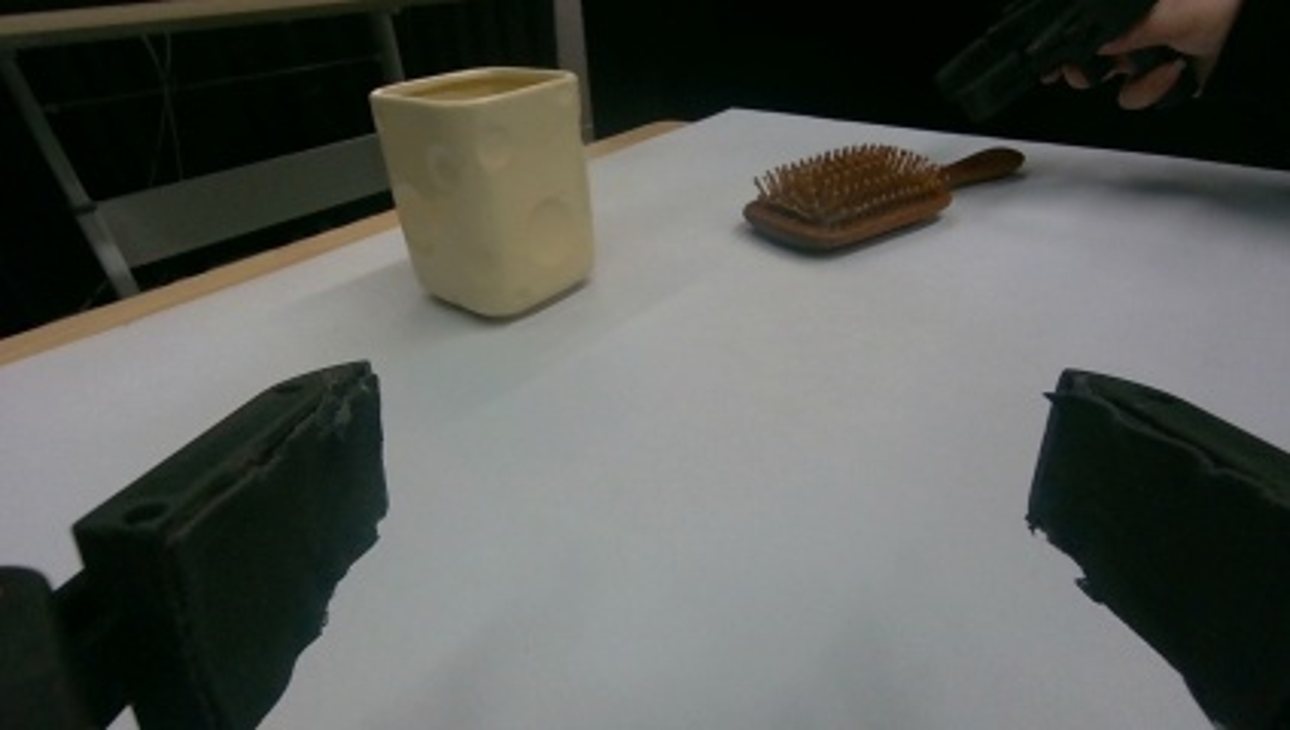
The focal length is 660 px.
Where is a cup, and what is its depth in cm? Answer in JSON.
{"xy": [482, 126], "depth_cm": 28.9}
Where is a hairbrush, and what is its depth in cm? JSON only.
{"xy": [856, 190], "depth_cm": 40.7}
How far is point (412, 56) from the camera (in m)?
1.975
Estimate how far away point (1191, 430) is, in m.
0.068
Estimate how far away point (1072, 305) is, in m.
0.330
